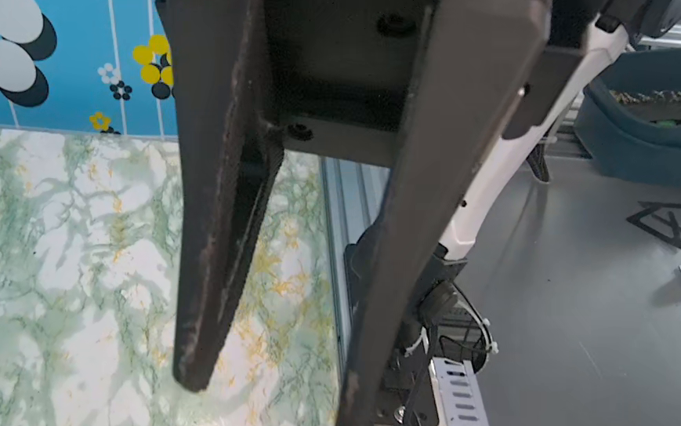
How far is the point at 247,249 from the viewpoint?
126 millimetres

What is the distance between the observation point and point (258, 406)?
0.49 meters

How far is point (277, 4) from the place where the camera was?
11.7cm

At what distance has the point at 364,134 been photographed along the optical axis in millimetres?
143

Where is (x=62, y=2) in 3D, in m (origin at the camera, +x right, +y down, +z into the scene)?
(-0.355, -0.254, 0.606)

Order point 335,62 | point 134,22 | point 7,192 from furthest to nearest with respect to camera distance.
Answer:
1. point 134,22
2. point 7,192
3. point 335,62

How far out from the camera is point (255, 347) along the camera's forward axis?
0.53 m

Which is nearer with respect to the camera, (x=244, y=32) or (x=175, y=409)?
(x=244, y=32)

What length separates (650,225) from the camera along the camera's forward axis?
2.523 feet

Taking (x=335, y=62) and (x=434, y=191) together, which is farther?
(x=335, y=62)

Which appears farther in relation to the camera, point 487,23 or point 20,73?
point 20,73

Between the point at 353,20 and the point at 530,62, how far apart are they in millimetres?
37

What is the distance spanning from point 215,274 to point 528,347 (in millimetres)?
555

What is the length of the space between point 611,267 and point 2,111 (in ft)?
2.74

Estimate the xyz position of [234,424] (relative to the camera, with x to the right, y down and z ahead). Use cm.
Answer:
(-9.8, 18.0, 47.8)

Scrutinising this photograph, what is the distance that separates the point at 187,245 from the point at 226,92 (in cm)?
3.2

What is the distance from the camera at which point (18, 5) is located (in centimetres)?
59.8

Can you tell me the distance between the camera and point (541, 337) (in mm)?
621

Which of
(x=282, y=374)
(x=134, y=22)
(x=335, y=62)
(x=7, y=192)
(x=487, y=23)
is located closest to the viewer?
(x=487, y=23)

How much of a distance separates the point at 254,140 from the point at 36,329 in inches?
18.72

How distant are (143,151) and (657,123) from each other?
27.68 inches

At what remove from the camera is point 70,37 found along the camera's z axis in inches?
25.10

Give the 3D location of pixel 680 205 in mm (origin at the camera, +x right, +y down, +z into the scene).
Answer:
(427, -10, 806)
